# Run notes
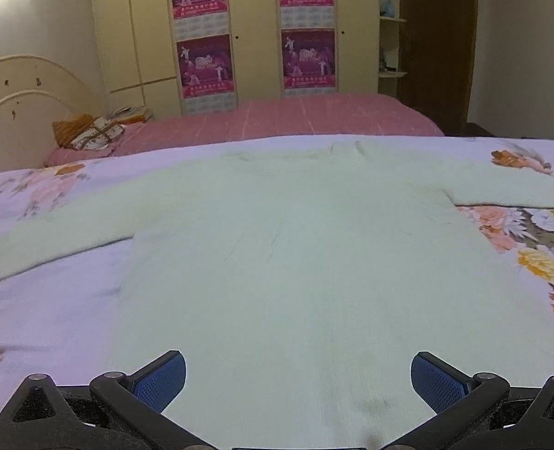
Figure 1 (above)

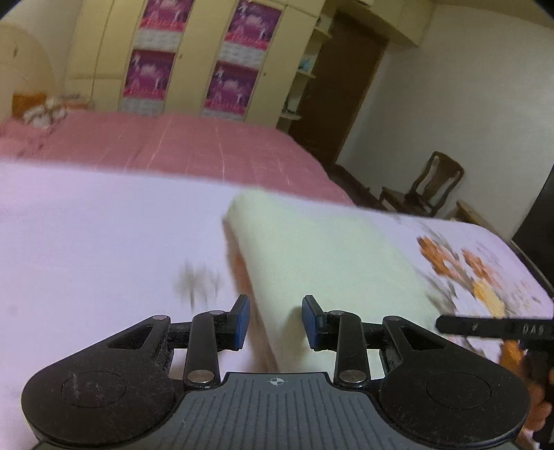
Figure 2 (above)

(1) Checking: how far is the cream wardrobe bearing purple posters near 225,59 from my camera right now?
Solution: Looks like 1818 millimeters.
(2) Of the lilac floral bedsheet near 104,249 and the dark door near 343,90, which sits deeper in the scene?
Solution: Probably the dark door.
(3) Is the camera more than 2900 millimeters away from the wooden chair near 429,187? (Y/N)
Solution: N.
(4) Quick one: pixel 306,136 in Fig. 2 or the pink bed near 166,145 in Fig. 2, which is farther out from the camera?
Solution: Pixel 306,136 in Fig. 2.
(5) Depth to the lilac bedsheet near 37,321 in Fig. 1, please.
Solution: Its depth is about 250 millimeters.
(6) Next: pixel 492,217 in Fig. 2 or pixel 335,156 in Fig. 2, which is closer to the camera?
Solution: Pixel 492,217 in Fig. 2, by the look of it.
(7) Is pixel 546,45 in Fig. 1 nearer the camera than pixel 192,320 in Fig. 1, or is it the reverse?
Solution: Pixel 192,320 in Fig. 1 sits closer.
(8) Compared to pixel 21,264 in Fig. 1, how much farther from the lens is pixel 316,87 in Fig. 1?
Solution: Depth difference is 2214 millimeters.
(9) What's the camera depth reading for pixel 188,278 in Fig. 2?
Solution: It's 215 millimeters away.
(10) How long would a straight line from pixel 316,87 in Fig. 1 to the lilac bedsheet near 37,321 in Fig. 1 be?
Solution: It's about 2611 millimeters.
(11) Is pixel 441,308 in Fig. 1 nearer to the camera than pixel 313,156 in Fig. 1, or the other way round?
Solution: Pretty sure it's pixel 441,308 in Fig. 1.
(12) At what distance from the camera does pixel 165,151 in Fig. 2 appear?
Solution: About 1024 millimeters.
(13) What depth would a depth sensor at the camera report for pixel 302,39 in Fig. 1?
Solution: 2318 millimeters from the camera.
